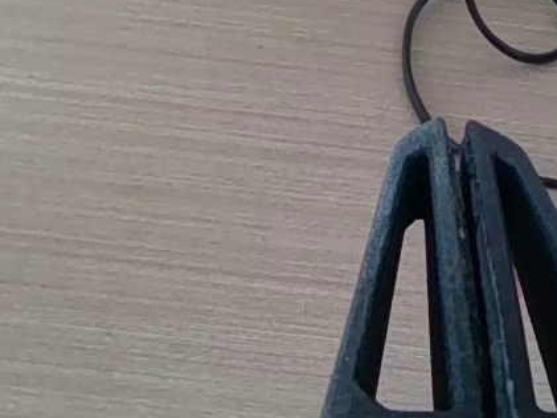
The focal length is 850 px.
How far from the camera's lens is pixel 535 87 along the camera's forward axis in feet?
1.09

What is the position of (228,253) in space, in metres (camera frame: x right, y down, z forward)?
(-0.015, 0.014, 0.284)

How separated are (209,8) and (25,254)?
0.437 feet

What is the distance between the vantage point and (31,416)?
0.825 feet

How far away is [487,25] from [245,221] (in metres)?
0.14

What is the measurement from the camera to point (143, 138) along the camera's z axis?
1.035 ft

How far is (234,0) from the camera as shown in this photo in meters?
0.36

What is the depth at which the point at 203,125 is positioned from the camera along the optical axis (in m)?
0.32

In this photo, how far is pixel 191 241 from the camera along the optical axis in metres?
0.29

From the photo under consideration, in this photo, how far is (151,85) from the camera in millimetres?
332

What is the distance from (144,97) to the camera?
0.33 metres

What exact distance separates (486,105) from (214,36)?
11.2 centimetres

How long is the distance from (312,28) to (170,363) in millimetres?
157

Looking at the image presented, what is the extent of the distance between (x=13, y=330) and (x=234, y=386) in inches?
2.72

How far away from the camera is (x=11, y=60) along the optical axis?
0.34 m

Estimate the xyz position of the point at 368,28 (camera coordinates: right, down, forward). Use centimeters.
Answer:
(3.8, -7.5, 35.1)

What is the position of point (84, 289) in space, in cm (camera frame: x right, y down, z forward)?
(-5.9, 2.5, 27.7)

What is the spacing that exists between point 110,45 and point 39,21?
0.03 metres
